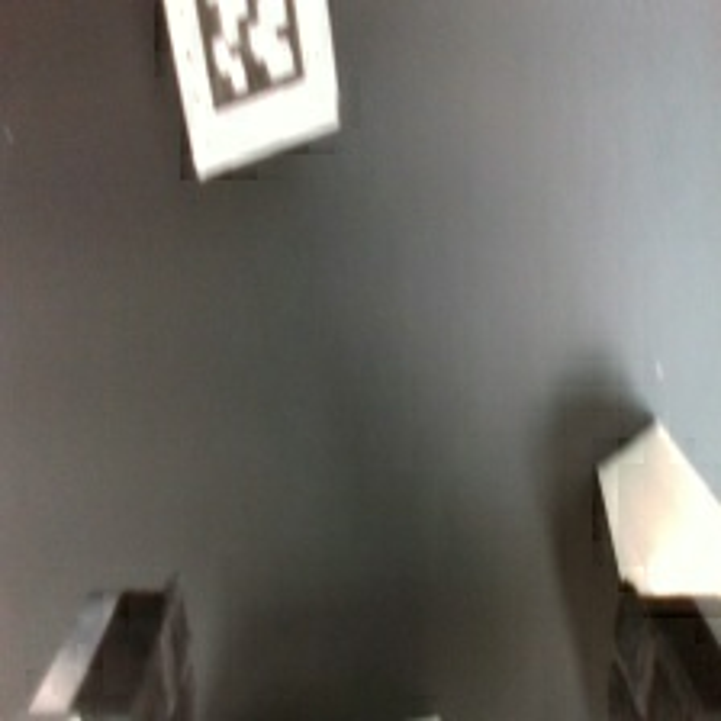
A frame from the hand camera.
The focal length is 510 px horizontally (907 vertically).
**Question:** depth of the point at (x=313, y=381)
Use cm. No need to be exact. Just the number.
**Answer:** 15

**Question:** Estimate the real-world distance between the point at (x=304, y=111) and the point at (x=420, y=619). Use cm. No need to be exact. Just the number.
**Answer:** 11

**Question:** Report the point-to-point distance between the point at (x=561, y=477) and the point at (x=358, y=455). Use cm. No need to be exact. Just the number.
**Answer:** 6

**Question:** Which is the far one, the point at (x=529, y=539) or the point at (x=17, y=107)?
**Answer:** point at (x=529, y=539)

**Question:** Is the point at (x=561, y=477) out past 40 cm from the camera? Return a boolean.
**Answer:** false

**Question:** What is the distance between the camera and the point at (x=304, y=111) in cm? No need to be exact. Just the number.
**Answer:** 10

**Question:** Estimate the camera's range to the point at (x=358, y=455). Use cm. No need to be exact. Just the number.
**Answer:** 16

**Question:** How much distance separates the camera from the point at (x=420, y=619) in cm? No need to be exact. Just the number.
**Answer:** 17

